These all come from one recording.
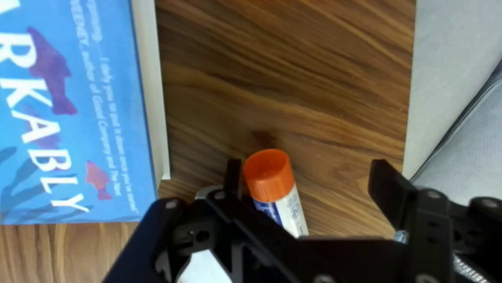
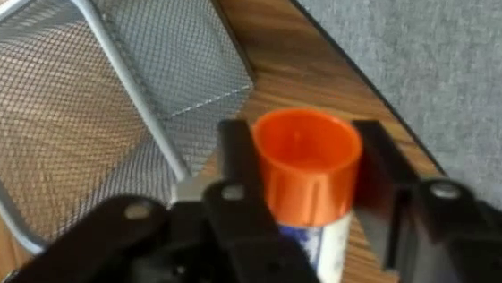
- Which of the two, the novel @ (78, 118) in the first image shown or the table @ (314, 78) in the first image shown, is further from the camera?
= table
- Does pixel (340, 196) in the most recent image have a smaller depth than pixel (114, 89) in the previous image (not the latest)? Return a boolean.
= False
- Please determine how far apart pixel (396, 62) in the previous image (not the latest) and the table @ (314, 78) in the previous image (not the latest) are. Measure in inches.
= 1.6
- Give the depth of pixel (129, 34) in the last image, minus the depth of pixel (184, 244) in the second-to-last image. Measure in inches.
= 4.6
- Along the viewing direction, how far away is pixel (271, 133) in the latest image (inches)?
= 6.5
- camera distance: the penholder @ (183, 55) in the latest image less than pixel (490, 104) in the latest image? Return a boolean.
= True
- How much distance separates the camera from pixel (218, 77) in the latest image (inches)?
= 11.1
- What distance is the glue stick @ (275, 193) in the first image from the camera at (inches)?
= 5.5
